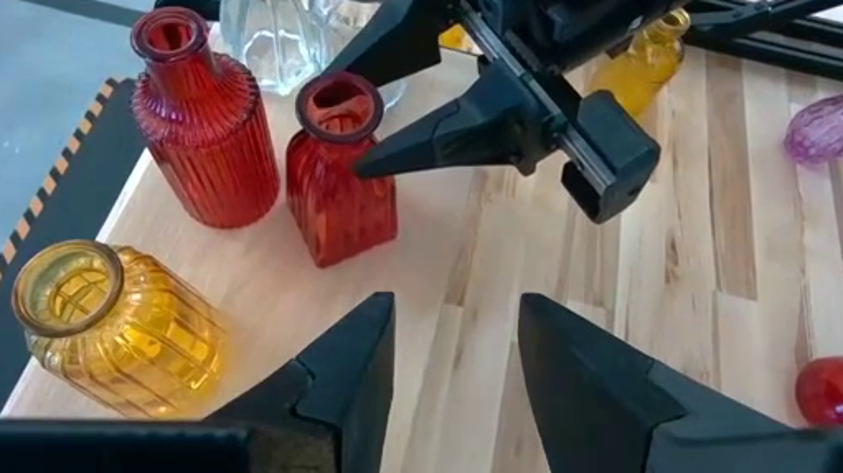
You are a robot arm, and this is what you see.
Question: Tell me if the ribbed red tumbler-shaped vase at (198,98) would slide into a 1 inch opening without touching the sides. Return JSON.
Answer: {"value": false}

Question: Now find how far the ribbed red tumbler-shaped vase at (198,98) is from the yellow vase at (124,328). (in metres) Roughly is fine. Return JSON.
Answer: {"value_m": 0.10}

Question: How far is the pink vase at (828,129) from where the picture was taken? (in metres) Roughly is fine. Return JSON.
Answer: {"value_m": 0.53}

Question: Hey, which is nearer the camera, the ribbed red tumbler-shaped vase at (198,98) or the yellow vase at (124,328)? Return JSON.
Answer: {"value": "yellow vase"}

